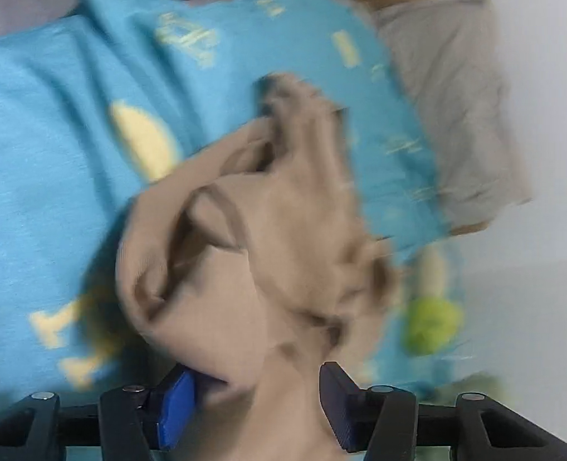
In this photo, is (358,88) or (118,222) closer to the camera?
(118,222)

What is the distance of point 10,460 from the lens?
0.054 metres

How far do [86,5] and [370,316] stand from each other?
0.366 meters

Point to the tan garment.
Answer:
(257,218)

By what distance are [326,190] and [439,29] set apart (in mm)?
886

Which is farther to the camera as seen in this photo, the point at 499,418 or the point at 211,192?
the point at 211,192

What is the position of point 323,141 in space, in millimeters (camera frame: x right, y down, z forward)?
(34, -75, 346)

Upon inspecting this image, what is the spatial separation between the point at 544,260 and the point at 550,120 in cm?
55.0

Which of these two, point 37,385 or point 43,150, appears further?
point 43,150

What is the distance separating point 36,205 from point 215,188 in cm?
9.7

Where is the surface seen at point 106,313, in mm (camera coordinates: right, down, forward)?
(-80, 36, 173)

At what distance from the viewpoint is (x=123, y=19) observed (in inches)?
9.17

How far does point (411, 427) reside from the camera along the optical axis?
7.8 centimetres

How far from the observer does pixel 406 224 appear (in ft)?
2.397

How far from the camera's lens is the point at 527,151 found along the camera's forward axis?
3.977 ft

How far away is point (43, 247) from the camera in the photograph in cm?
15.3

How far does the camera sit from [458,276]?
5.047 feet

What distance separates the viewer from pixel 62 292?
15.6 cm
